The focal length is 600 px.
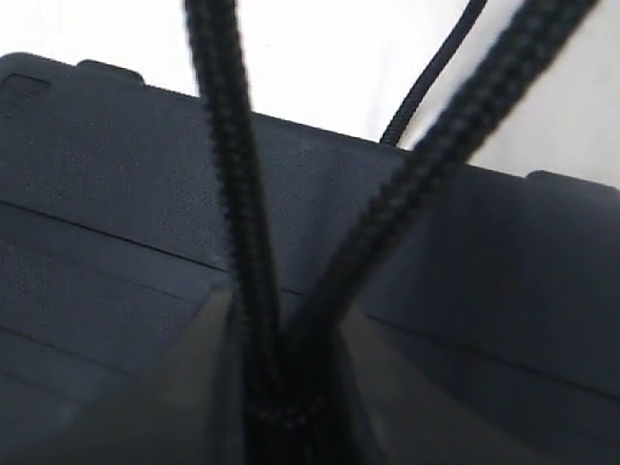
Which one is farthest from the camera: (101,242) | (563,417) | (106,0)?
(106,0)

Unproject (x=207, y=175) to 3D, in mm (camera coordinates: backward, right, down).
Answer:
(-207, -36, -20)

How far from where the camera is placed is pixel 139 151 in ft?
0.695

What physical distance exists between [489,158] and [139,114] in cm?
15.0

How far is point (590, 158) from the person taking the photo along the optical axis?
0.865 feet

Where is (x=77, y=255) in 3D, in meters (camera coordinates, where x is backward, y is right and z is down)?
(-0.198, -0.077, 0.008)

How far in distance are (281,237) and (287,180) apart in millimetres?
21

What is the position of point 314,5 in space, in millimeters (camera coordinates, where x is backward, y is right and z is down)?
(-300, 2, -116)

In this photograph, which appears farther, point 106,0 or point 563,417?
point 106,0

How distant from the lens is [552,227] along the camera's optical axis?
0.193m

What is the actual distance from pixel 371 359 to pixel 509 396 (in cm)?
10.3

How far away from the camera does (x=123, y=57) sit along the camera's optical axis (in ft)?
0.965

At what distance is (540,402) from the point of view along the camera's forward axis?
0.175m

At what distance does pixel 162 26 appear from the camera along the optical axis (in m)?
0.300

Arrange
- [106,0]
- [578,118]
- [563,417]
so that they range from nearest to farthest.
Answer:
[563,417]
[578,118]
[106,0]

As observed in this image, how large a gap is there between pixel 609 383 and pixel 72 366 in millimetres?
157

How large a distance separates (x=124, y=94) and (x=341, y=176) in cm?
8.9

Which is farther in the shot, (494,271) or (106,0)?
(106,0)

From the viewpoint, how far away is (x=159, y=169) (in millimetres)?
208

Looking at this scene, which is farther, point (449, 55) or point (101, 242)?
point (449, 55)

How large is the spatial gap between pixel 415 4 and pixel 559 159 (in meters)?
0.105

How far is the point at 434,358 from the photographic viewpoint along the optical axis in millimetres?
181

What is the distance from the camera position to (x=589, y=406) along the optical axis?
17.5 cm
